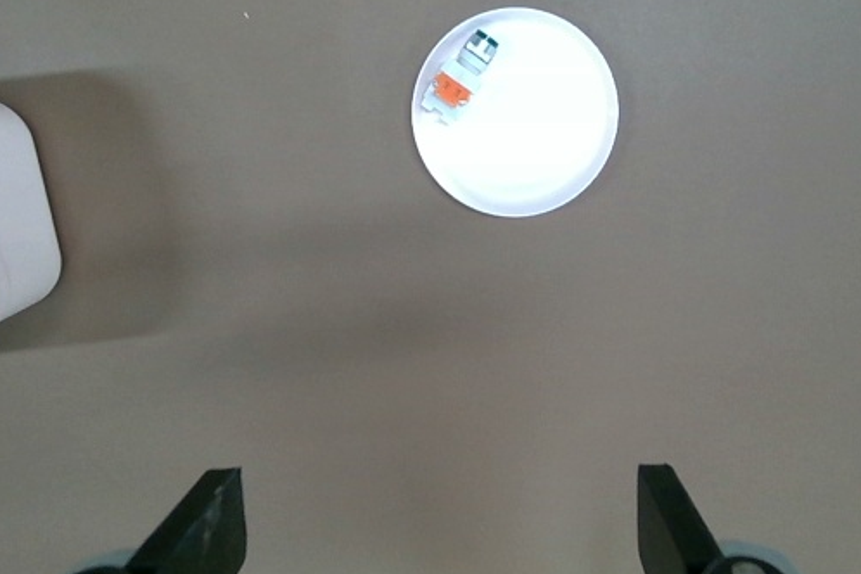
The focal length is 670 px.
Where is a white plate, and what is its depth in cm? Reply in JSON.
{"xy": [533, 139], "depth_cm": 61.1}
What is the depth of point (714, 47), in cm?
59.8
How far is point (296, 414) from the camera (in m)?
0.67
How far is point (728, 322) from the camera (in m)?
0.64
